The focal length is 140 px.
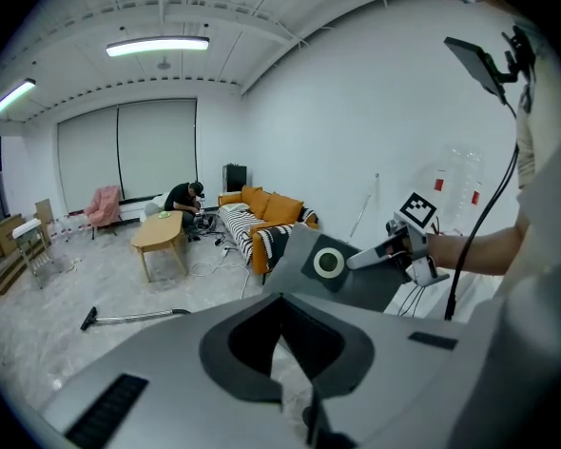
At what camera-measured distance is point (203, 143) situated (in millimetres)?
2579

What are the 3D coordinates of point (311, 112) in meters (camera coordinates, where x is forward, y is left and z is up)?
(1.288, -0.332, 1.185)

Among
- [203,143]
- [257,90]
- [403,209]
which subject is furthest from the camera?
[203,143]

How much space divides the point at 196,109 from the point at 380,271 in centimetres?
373.4

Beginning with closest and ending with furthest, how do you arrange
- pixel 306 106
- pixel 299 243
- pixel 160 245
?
pixel 299 243 < pixel 160 245 < pixel 306 106

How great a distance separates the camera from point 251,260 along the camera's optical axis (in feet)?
4.050

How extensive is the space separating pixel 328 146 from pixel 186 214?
2.051 metres

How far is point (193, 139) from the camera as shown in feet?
8.410

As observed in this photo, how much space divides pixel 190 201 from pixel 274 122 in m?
1.784

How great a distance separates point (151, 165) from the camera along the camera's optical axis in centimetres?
230.6

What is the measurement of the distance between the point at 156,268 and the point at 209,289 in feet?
2.549

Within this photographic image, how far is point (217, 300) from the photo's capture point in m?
1.106

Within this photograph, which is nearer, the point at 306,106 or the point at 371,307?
the point at 371,307

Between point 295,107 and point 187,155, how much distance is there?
2.499 metres

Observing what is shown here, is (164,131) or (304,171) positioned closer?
(304,171)

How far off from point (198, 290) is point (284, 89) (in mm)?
2608

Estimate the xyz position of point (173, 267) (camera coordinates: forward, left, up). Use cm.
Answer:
(137.9, 121.4, -49.5)

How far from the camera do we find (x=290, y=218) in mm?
1452

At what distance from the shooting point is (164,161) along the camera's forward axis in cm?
242.7

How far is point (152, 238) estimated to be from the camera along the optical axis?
43.01 inches

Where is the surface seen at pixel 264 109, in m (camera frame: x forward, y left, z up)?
(2.013, 0.252, 1.904)

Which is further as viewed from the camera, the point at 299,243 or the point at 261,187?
the point at 261,187

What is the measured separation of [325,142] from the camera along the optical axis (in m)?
1.241
